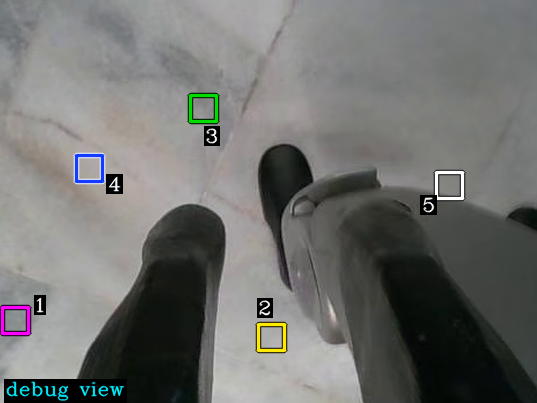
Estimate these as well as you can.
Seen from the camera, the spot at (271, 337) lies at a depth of 60.2 cm.
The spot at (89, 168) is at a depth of 57.3 cm.
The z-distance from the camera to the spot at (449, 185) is 59.4 cm.
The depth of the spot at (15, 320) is 58.4 cm.
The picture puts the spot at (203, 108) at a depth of 57.3 cm.
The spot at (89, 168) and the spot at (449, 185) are 44.7 cm apart.
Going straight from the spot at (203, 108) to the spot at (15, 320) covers 36.2 cm.
